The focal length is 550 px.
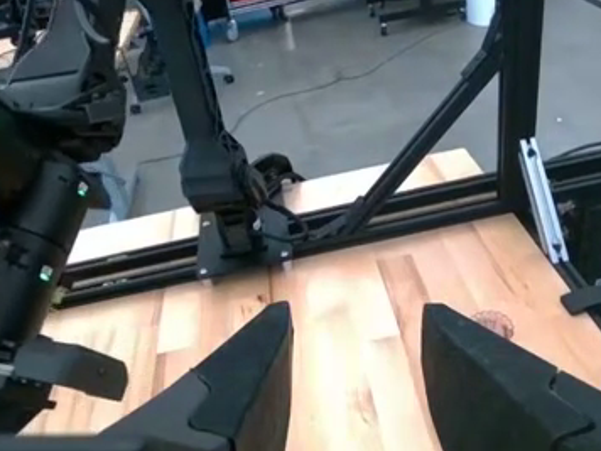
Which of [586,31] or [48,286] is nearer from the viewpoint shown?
[48,286]

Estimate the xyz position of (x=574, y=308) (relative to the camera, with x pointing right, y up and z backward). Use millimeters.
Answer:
(288, -87, -565)

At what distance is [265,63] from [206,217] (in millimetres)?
3200

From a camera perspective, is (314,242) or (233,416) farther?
(314,242)

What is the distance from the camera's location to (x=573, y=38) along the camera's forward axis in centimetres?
313.6

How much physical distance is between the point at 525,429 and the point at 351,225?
655 millimetres

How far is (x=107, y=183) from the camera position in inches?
92.40

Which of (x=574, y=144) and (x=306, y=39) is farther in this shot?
(x=306, y=39)

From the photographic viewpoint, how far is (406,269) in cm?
67.1

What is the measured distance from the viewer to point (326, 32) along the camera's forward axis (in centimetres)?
405.9

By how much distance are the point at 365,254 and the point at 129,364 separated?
1.036 feet

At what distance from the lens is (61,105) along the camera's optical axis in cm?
35.0

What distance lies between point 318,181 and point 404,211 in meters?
0.17

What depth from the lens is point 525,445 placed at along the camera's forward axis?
64 mm

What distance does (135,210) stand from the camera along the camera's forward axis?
2495 mm

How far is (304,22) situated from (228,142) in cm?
402.2

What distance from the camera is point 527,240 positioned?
0.67 m

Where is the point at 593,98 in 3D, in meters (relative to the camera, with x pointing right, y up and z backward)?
(1.380, 0.596, -2.547)

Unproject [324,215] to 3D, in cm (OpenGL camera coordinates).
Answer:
(3.4, 1.4, -75.3)

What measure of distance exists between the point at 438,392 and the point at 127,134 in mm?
3328

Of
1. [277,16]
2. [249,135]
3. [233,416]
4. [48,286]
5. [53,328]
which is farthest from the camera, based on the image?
[277,16]

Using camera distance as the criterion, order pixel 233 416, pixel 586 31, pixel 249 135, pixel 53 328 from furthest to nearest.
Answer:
pixel 586 31 > pixel 249 135 > pixel 53 328 > pixel 233 416

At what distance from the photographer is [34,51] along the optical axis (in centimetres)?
38.4
